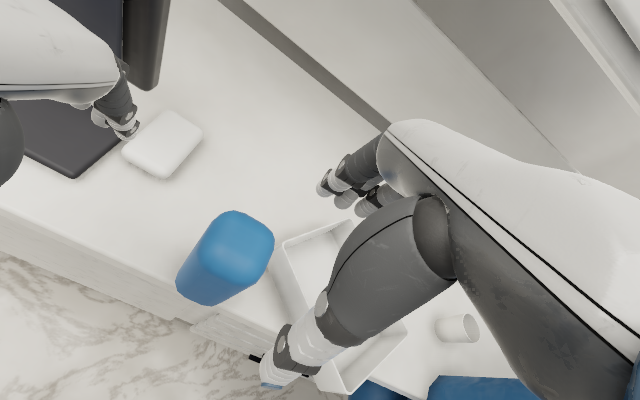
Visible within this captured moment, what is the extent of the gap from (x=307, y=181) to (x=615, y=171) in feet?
4.354

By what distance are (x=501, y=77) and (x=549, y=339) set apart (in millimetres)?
1208

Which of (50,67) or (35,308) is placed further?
(35,308)

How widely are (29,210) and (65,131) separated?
5.57 inches

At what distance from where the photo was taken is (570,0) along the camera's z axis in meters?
0.371

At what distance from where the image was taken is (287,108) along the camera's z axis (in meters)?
0.818

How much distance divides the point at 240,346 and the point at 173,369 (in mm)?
292

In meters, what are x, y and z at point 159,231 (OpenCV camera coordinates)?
(-0.284, 0.056, 0.487)

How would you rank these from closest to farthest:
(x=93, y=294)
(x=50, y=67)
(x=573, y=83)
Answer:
(x=50, y=67) < (x=573, y=83) < (x=93, y=294)

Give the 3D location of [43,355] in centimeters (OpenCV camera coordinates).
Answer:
(-95.4, 53.6, 94.8)

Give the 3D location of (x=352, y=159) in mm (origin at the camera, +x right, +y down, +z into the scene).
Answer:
(25, -31, 208)

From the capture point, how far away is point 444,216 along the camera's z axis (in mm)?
96

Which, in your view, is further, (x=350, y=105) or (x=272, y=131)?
(x=350, y=105)

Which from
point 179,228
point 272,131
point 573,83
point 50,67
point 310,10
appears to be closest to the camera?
point 50,67

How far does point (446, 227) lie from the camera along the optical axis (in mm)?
94

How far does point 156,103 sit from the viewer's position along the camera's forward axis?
23.27 inches

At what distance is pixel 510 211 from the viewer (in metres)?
0.077

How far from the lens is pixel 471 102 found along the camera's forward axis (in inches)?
34.26

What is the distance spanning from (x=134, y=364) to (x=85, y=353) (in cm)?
16.9

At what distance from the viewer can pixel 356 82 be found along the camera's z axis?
36.19 inches

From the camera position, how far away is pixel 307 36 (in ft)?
2.794

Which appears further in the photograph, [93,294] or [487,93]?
[93,294]
